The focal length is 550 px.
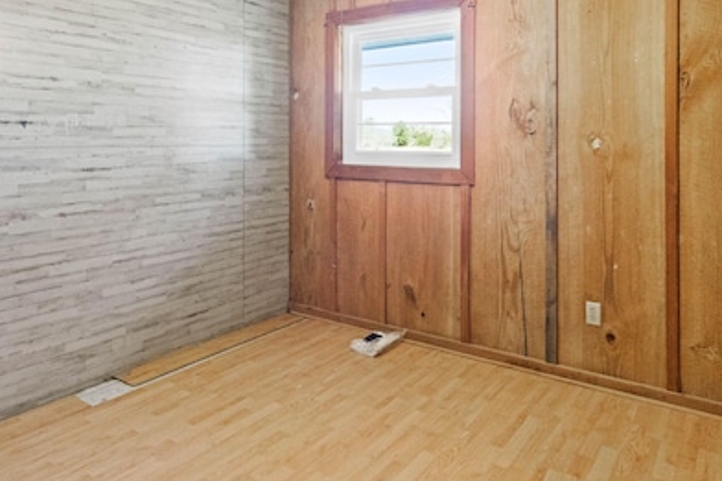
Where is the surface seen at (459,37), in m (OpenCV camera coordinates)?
(0.59, -1.22, 3.27)

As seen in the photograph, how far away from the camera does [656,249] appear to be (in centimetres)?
271

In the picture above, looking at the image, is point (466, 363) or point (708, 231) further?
point (466, 363)

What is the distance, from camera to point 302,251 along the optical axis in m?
4.14

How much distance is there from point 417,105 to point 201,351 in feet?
6.80

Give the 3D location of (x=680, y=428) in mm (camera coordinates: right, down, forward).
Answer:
(1450, 850, 2481)

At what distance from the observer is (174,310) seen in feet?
11.2

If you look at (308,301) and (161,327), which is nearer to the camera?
(161,327)

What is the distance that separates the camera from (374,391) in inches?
113

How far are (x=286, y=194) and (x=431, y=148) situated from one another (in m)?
1.21

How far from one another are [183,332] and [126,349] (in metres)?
0.39

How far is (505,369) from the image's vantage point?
3166 mm

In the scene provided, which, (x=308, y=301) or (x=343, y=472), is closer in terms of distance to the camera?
(x=343, y=472)

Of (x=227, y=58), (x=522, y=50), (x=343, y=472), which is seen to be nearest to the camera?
(x=343, y=472)

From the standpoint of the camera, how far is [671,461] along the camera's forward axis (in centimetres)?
222

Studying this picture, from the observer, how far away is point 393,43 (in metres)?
3.68

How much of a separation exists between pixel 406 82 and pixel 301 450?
238 cm

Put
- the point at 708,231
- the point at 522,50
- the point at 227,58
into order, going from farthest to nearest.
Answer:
the point at 227,58 → the point at 522,50 → the point at 708,231

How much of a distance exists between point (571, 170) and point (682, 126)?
1.81 feet

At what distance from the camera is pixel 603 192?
2839 millimetres

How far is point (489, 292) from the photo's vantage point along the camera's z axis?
3285mm

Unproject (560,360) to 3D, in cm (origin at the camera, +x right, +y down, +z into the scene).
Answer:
(111, 66, 305)

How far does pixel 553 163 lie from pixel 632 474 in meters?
1.58
